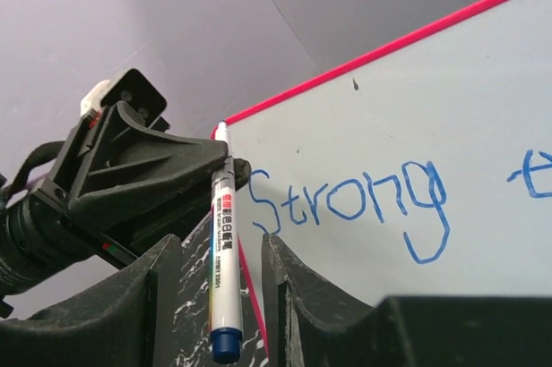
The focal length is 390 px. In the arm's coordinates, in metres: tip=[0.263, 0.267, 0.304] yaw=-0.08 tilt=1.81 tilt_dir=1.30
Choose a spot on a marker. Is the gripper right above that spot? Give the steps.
Marker: pixel (224, 242)
Where the gripper would land: (219, 243)
Offset right in the picture ≈ 0.006 m
Offset up in the picture ≈ -0.007 m
Picture right, in the arm's axes = (cos(yaw), sin(yaw)) = (cos(-0.08), sin(-0.08)) = (0.997, -0.080)
Picture up, in the arm's axes = (-sin(yaw), cos(yaw)) = (0.080, 0.997)
Move = offset right × picture right + offset up × picture up = 0.006 × (0.997, -0.080) + (-0.007) × (0.080, 0.997) = (0.005, -0.007) m
Target = tip + move = (0.263, 0.267) + (0.005, -0.007) = (0.268, 0.260) m
Length of the move = √(0.005² + (-0.007)²) = 0.009 m
Lined up (within 0.02 m)? 0.009 < 0.02, so yes
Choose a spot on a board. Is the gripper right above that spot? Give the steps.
Board: pixel (433, 186)
Where the gripper would land: (219, 243)
Offset right in the picture ≈ 0.082 m
Offset up in the picture ≈ 0.075 m
Picture right, in the arm's axes = (cos(yaw), sin(yaw)) = (cos(-0.08), sin(-0.08)) = (0.997, -0.080)
Picture up, in the arm's axes = (-sin(yaw), cos(yaw)) = (0.080, 0.997)
Move = offset right × picture right + offset up × picture up = 0.082 × (0.997, -0.080) + 0.075 × (0.080, 0.997) = (0.088, 0.068) m
Target = tip + move = (0.263, 0.267) + (0.088, 0.068) = (0.351, 0.335) m
Length of the move = √(0.088² + 0.068²) = 0.111 m
Lined up (within 0.02 m)? 0.111 ≥ 0.02, so no
